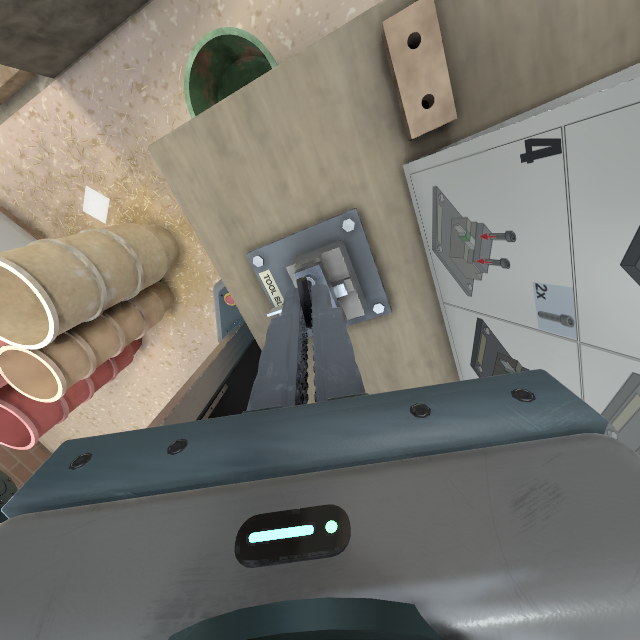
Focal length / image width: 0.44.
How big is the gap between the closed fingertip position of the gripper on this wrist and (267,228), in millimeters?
156

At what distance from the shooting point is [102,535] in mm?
54

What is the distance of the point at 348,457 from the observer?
6.2cm

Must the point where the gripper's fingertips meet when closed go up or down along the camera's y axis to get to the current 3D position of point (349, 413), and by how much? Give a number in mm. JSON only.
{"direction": "down", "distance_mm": 35}

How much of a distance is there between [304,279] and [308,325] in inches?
1.15

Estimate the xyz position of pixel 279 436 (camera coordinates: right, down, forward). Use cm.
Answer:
(-0.9, 2.7, 7.0)

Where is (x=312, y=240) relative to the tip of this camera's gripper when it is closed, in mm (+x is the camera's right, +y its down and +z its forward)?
(0, -71, 108)

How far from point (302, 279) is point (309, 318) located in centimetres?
2.4

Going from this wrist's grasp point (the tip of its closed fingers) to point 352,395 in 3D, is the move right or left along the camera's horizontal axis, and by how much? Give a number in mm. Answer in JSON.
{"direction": "right", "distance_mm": 18}

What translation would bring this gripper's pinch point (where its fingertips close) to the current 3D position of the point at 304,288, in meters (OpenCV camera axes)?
(-0.001, -0.006, -0.036)

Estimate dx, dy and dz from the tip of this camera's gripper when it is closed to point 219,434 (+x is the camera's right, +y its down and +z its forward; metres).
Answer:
(-0.017, 0.040, -0.134)

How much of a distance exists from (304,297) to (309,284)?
85 millimetres

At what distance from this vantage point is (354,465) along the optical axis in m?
0.063

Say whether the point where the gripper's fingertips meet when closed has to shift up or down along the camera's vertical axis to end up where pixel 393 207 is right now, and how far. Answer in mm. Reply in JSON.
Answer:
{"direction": "up", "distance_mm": 99}

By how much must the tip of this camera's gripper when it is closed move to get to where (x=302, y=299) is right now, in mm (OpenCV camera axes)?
(-2, 0, -33)

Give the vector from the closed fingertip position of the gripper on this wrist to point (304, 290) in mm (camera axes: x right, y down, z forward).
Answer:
(-1, -5, -36)

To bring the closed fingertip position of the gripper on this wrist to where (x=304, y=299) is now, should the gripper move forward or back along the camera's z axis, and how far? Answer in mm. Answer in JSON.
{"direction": "back", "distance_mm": 34}

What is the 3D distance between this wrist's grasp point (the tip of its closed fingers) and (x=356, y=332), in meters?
0.171

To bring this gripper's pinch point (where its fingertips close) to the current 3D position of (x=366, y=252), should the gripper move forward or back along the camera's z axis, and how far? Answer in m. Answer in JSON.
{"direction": "forward", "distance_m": 0.105}

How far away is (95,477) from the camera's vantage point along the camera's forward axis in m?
0.068
